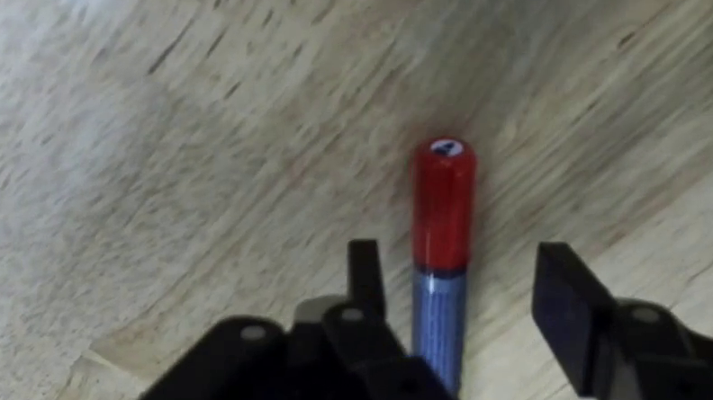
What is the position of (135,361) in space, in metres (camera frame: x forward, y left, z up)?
(0.229, 0.078, -0.057)

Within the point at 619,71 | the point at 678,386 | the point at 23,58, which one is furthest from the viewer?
the point at 619,71

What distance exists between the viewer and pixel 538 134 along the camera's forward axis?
0.196 m

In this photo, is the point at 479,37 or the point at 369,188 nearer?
the point at 479,37

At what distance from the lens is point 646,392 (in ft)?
0.315

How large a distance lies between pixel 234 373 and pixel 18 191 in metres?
0.116

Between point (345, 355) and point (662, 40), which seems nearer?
point (345, 355)

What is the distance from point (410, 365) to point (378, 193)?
0.339ft

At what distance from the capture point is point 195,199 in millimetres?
195

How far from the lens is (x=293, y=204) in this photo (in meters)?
0.200

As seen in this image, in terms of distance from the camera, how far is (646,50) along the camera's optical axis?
185 mm

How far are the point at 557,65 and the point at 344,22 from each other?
61mm

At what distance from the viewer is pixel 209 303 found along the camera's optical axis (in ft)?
0.717

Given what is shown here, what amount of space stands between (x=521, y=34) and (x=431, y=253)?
6.9 centimetres

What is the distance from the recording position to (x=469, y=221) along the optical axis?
20.1cm

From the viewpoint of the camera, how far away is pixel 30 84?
6.68 inches

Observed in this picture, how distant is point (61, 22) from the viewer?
0.531 feet

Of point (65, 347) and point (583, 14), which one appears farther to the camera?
point (65, 347)

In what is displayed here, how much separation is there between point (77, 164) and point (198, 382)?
0.104 meters

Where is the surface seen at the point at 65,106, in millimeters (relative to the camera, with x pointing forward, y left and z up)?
(174, 77, 25)

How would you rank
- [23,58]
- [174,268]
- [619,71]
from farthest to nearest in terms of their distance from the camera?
[174,268]
[619,71]
[23,58]

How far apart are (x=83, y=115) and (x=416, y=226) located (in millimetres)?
100

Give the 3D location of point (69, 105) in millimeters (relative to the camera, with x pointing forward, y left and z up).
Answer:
(174, 76, 25)
